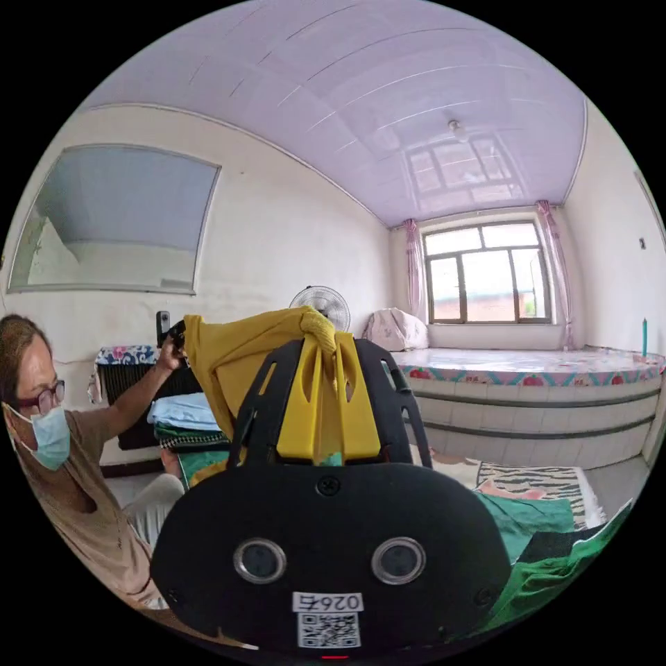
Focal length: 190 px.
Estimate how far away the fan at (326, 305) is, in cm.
208.0
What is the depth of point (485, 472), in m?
0.809
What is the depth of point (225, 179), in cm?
191.6
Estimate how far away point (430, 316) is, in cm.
448.2
